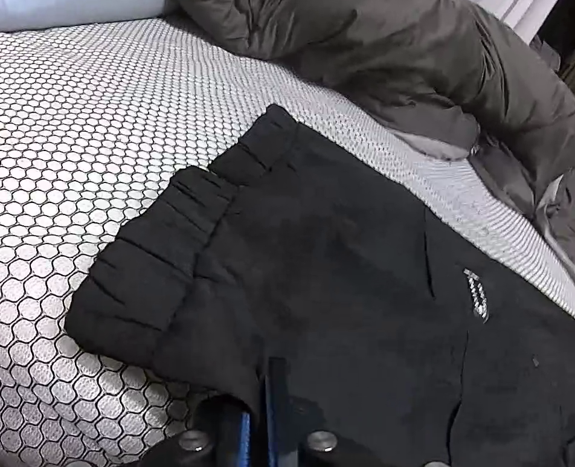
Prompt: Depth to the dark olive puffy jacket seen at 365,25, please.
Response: 21.2 inches

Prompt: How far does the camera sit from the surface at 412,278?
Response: 11.6 inches

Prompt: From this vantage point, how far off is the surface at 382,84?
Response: 25.2 inches

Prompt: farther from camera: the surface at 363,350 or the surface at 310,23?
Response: the surface at 310,23

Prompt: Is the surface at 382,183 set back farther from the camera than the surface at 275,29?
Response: nope

